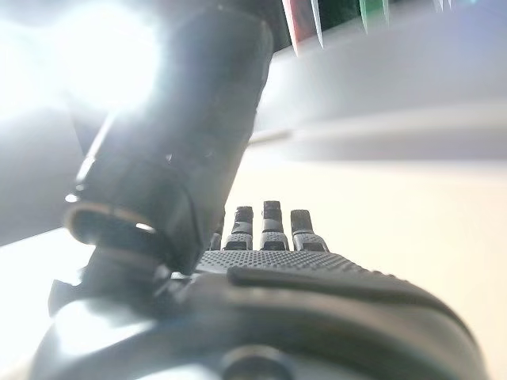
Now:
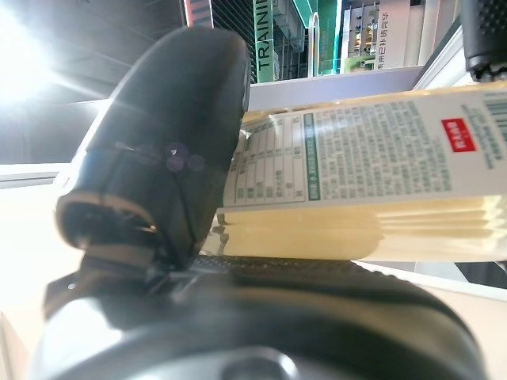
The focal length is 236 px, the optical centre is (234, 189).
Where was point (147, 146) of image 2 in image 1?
moved
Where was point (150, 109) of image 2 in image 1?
moved
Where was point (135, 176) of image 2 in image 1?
moved
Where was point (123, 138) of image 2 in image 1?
moved
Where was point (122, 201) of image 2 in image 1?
moved
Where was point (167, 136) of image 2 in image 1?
moved
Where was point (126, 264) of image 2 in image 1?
moved
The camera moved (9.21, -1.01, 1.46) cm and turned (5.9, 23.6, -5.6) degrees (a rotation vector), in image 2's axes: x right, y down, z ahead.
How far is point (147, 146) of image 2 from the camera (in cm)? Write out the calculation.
Same point in image 1: it moved, so can't triangulate
Estimated depth ~ 5.4 cm
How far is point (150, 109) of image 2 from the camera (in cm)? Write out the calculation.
Same point in image 1: it moved, so can't triangulate
Estimated depth ~ 5.7 cm
